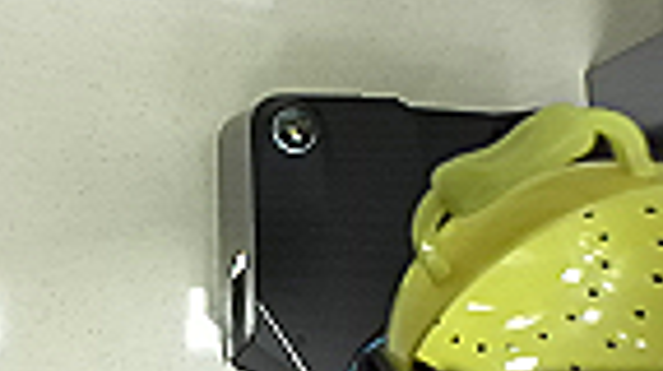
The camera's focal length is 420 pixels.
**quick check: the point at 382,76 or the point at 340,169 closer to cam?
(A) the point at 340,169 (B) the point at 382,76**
A

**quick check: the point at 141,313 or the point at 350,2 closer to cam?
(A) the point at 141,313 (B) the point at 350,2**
A

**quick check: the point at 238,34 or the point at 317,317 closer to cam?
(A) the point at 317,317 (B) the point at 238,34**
A

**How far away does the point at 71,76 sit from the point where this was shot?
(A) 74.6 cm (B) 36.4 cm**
A

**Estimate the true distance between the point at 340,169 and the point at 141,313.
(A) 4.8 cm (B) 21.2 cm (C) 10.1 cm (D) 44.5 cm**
D

